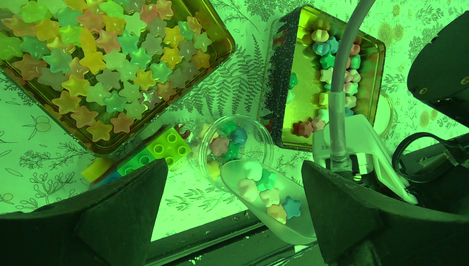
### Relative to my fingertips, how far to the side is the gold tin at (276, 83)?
right by 0.05 metres

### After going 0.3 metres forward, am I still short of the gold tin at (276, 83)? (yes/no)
no

